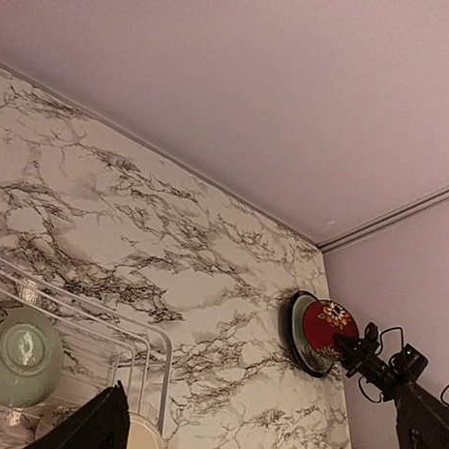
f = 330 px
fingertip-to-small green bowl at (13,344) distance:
276 millimeters
